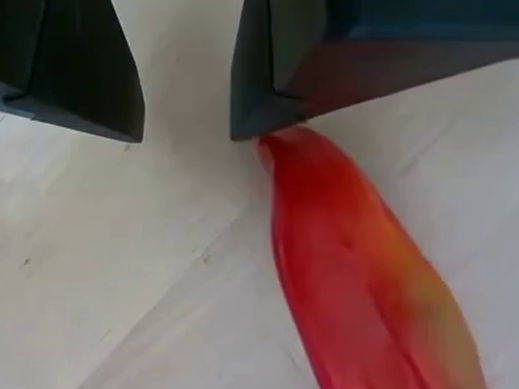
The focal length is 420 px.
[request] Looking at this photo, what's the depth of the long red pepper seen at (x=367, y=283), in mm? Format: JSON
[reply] {"estimate_mm": 86}
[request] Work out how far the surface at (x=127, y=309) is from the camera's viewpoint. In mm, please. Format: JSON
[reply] {"estimate_mm": 114}
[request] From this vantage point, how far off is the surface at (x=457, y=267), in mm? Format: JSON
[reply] {"estimate_mm": 97}
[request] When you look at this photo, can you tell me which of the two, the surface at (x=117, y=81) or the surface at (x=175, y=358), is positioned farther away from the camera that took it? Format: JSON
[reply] {"estimate": "surface at (x=175, y=358)"}
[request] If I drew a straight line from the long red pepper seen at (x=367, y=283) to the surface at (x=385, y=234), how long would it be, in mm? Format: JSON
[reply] {"estimate_mm": 11}
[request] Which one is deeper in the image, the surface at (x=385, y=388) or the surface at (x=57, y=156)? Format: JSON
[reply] {"estimate": "surface at (x=57, y=156)"}
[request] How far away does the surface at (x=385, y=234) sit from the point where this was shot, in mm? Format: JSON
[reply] {"estimate_mm": 89}
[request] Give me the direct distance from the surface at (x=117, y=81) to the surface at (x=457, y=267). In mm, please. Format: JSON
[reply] {"estimate_mm": 85}
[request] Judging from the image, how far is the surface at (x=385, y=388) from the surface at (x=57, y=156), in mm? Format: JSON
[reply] {"estimate_mm": 104}
